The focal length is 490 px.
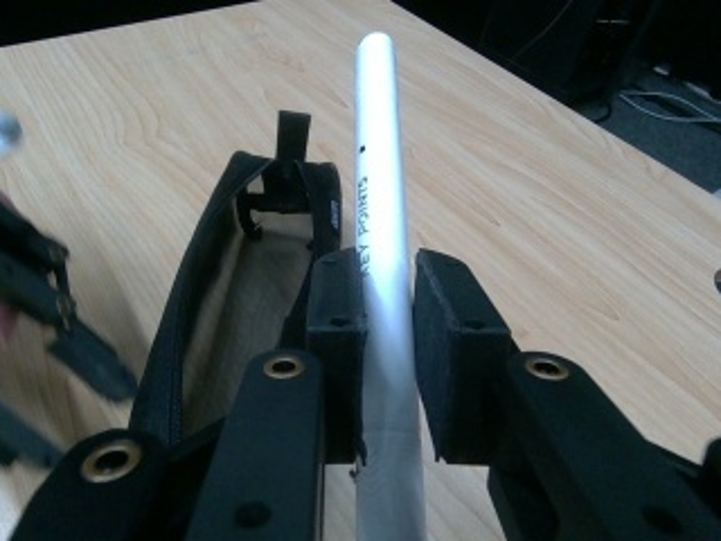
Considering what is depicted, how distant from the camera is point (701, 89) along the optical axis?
1945 mm

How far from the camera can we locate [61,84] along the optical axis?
1.338ft

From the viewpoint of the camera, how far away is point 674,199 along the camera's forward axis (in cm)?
40.7

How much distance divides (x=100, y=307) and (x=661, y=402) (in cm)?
31.7

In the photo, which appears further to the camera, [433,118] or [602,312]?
[433,118]

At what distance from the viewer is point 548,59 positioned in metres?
1.488

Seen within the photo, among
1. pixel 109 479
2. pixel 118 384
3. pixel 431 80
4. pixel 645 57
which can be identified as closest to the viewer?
pixel 109 479

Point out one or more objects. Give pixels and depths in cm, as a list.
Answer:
- white pen (381, 170): 11.7 cm
- black pencil case (244, 282): 28.5 cm

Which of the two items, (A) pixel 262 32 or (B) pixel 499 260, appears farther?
(A) pixel 262 32

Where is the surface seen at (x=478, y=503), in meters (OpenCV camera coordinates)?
(0.054, 0.107, 0.228)

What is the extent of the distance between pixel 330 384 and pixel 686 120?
214.5 cm

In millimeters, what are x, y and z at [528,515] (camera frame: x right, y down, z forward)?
(23, 33, 67)

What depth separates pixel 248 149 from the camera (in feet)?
1.246

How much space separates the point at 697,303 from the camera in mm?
332

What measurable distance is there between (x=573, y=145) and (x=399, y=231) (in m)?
0.391

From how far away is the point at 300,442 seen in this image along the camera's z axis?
58 millimetres

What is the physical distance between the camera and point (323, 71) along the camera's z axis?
477 mm

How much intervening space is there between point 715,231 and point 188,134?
0.416 m
